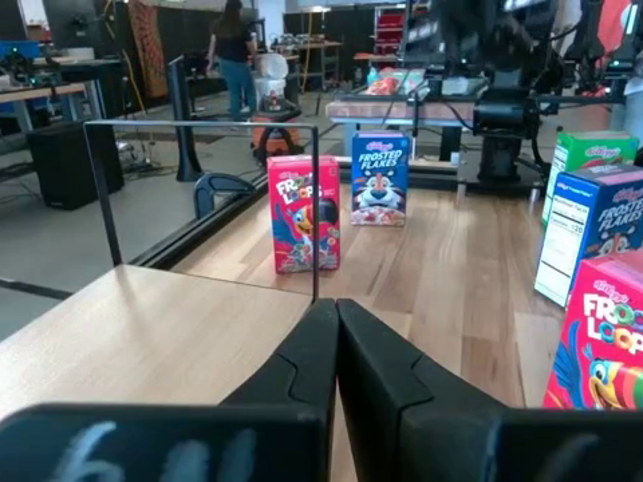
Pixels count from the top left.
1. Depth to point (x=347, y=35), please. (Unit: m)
About 4.46m
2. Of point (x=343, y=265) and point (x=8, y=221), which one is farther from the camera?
Point (x=8, y=221)
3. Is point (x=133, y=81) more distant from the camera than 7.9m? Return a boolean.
False
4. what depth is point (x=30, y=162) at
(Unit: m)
About 3.41m
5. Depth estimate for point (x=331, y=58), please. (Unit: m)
About 4.57m
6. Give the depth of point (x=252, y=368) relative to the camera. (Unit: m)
About 0.27m
